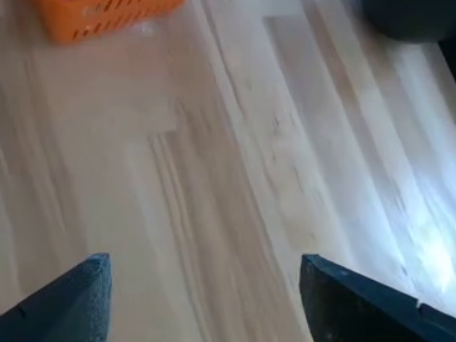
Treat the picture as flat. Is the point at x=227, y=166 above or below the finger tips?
above
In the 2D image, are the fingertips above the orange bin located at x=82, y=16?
no
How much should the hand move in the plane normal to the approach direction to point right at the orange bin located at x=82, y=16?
left: 0.058 m, up: 0.072 m
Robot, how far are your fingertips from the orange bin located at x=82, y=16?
0.166 m
